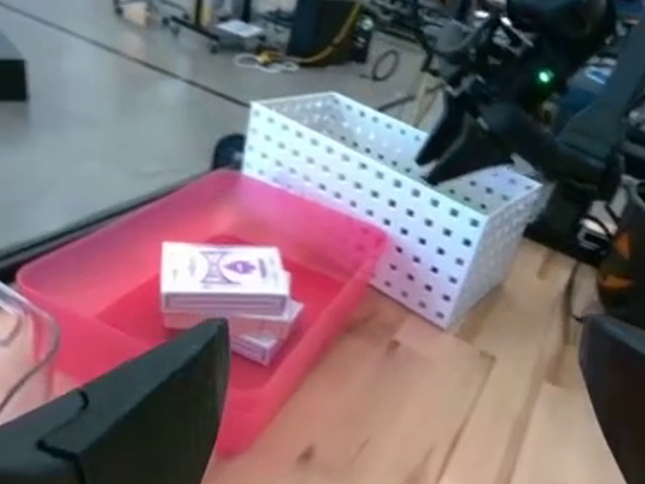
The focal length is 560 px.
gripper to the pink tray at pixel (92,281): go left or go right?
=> left
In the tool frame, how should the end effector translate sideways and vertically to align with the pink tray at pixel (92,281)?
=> left: 218mm and down: 121mm
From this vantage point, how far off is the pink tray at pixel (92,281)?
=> approx. 430mm
